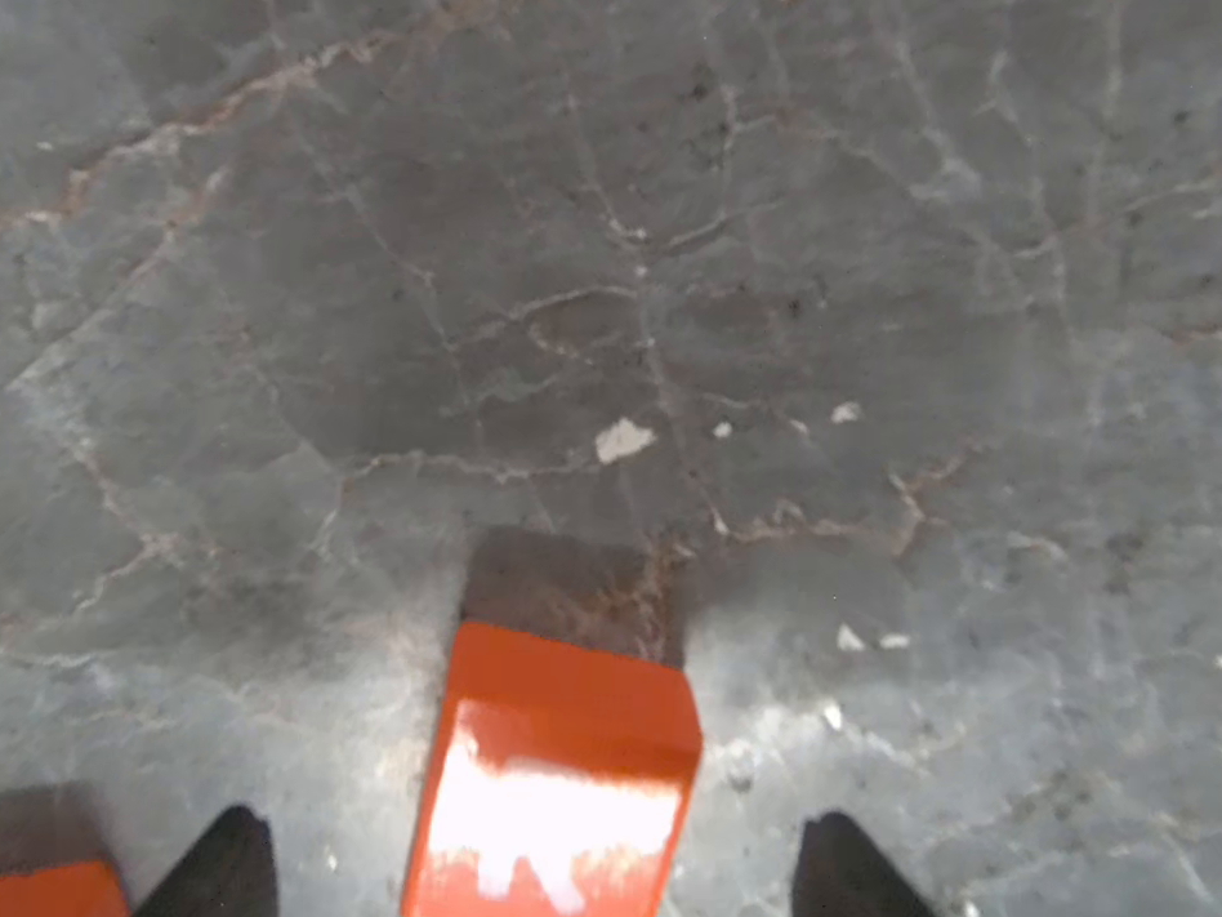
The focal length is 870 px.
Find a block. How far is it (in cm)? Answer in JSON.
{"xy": [570, 737], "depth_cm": 9.5}
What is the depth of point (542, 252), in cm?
9.7
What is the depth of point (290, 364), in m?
0.10
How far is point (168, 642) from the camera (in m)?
0.11
